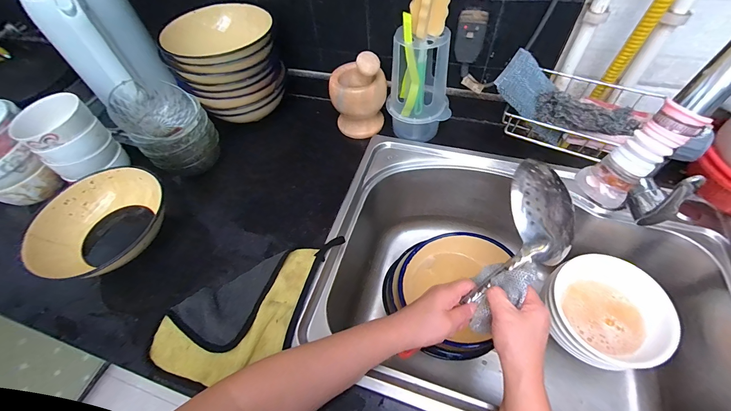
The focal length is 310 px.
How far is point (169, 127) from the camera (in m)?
0.492
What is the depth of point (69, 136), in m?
0.487
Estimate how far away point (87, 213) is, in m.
0.451
